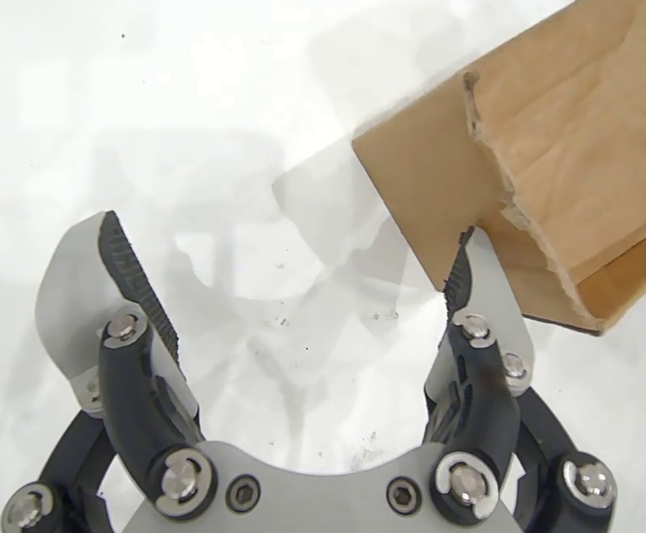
Operator: Is the distance from the camera to the spot at pixel (531, 99) smaller than the distance from the camera to the spot at pixel (126, 138)?
A: Yes
B: No
Robot: A: Yes
Operator: Depth to the spot at pixel (496, 362), please.
A: 82 mm
B: 125 mm
Robot: A: 82 mm
Operator: depth from camera for the spot at pixel (298, 302)
A: 287 mm
B: 159 mm
C: 940 mm
D: 520 mm
Robot: B: 159 mm
Operator: How far is the spot at pixel (39, 236) from where the picture was taken?
A: 128 mm
B: 76 mm
C: 46 mm
Robot: A: 128 mm
Operator: Could you estimate how far the spot at pixel (278, 66) is from the camera?
A: 151 mm
B: 71 mm
Robot: A: 151 mm
Operator: Tell me how far into the scene the spot at pixel (404, 47) sits, measured from the camera.
A: 37 mm
B: 169 mm
C: 79 mm
Robot: B: 169 mm
